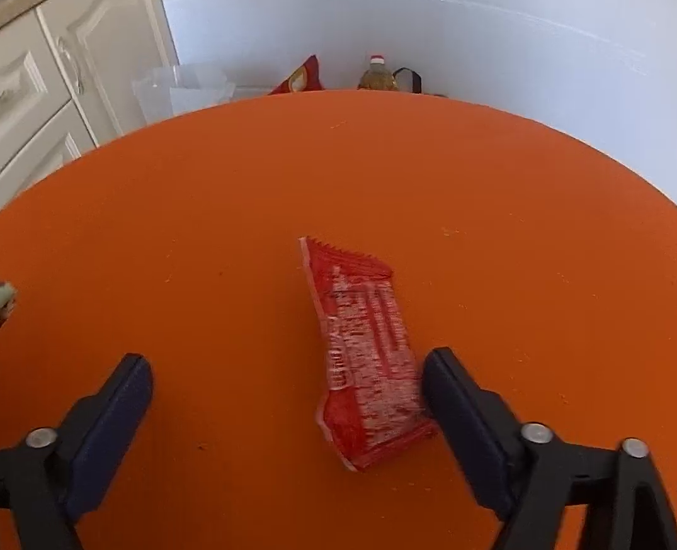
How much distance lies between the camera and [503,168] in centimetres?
15.7

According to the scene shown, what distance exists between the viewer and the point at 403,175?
0.155 metres

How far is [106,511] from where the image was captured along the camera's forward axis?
0.081 meters

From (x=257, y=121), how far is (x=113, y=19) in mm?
724

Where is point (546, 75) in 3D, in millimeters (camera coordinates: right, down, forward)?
(499, -444, 721)

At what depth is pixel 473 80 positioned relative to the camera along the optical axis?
78.5 centimetres

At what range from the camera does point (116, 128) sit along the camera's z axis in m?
0.688

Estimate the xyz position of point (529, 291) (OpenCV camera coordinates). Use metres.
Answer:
(0.066, 0.006, 0.122)

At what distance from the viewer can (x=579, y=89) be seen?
723 mm

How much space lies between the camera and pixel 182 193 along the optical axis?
0.494 ft

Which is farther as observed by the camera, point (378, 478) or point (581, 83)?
point (581, 83)

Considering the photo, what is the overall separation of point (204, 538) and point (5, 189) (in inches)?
26.14

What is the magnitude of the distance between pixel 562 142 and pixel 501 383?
0.453 feet

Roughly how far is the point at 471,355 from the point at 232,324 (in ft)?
0.242

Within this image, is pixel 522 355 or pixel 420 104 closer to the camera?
pixel 522 355

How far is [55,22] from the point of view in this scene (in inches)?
17.13

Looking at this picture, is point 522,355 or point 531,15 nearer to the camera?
point 522,355

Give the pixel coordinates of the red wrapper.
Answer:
[366,360]
